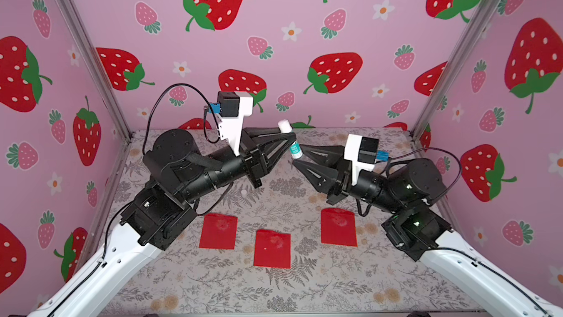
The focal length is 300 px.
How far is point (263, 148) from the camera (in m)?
0.474
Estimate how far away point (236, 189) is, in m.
1.069
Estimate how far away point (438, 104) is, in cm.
113.4
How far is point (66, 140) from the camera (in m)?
0.881
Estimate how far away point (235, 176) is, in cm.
48.2
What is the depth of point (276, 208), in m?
1.019
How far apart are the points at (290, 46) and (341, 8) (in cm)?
18.6
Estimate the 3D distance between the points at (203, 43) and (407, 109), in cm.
81.4
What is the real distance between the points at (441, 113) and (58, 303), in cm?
125.1
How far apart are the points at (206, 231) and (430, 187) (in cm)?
68.9
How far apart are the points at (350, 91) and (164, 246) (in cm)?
92.0
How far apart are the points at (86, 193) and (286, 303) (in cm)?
71.9
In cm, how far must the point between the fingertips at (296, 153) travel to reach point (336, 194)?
10.0
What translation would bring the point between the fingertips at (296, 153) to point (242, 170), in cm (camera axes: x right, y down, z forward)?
-9.5, 2.9, -6.5
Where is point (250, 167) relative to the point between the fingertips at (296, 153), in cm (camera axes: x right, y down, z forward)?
-8.2, 2.2, -9.3
